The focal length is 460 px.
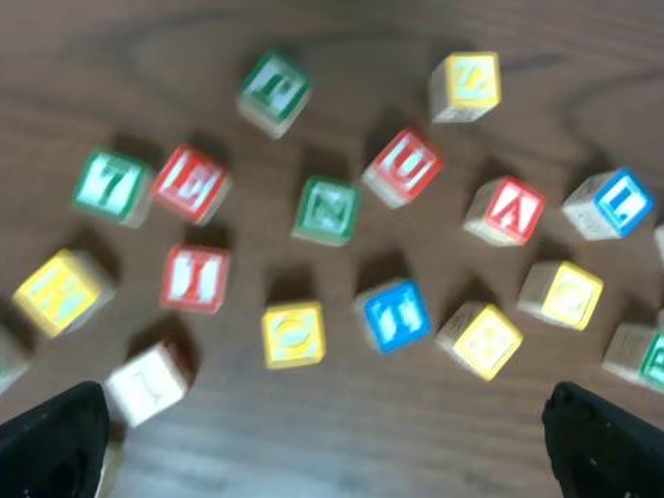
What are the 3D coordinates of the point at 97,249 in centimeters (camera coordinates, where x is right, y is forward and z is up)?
(-13.5, 25.8, 0.0)

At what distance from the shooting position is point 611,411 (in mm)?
79

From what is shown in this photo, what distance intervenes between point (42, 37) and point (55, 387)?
20.1 centimetres

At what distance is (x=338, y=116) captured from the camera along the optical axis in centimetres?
28.1

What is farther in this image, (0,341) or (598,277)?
(598,277)

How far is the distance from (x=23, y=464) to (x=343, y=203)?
0.197 meters

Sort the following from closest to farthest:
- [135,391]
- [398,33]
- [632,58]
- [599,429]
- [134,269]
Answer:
1. [599,429]
2. [135,391]
3. [134,269]
4. [398,33]
5. [632,58]

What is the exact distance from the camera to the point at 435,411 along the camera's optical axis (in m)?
0.284

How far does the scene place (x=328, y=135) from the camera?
11.00 inches

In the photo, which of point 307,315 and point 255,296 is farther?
point 255,296

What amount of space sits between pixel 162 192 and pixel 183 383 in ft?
0.332

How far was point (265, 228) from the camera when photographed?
0.893 ft

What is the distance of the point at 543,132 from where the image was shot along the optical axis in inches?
11.81

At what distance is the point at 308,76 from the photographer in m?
0.279

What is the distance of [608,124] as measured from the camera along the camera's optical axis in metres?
0.307

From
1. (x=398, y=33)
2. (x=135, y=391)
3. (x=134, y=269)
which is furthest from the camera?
(x=398, y=33)

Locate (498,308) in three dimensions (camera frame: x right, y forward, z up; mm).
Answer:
(105, 292, -38)

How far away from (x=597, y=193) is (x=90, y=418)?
0.282 m

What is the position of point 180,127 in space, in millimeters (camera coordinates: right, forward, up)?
(-89, 267, 72)

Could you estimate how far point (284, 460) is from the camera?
0.885 ft

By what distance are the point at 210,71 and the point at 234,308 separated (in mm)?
142

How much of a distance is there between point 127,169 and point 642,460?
0.236 meters

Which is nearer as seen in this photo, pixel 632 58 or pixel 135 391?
pixel 135 391
